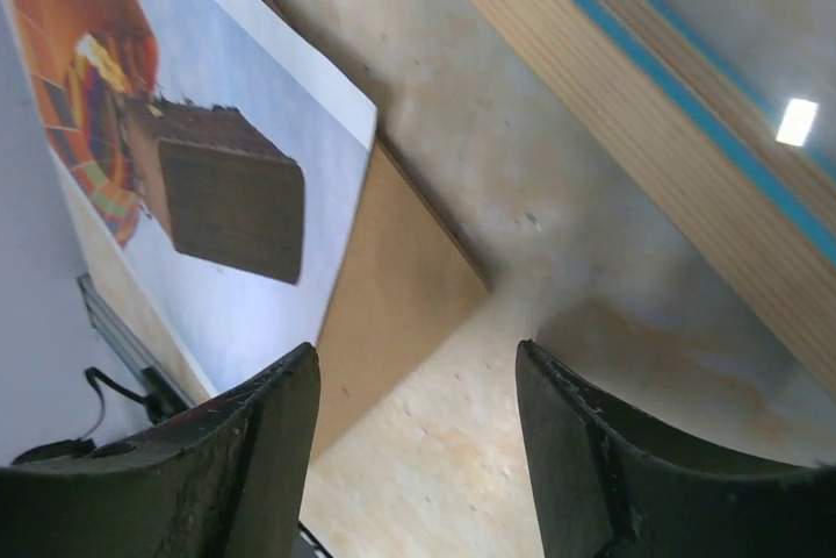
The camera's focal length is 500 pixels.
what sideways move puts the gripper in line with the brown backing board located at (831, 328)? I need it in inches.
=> 2.7 in to the right
